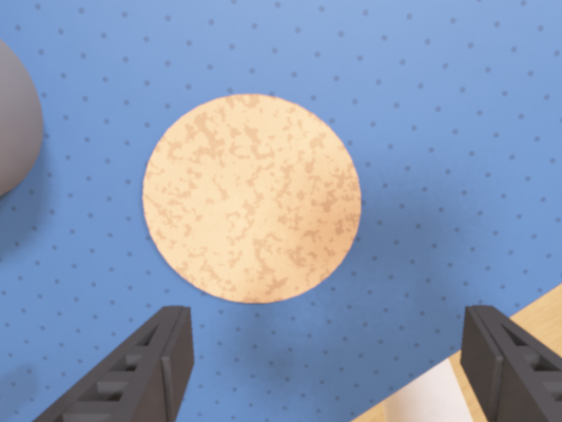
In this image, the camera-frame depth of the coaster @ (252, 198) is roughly 24.7 centimeters.
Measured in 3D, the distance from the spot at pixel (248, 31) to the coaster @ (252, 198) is 6.9 centimeters.
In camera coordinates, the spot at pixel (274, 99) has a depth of 23.3 centimeters.
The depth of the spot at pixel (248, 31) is 22.9 centimeters.
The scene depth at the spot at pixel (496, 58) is 22.7 centimeters.
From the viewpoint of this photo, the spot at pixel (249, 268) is 25.8 centimeters away.
